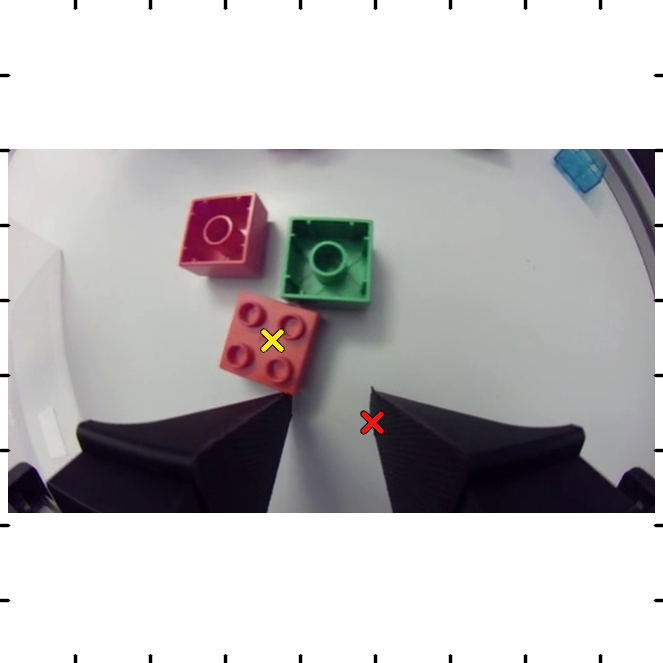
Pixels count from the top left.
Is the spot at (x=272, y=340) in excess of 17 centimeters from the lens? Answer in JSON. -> {"answer": false}
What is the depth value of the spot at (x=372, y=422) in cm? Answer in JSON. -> {"answer_cm": 11}
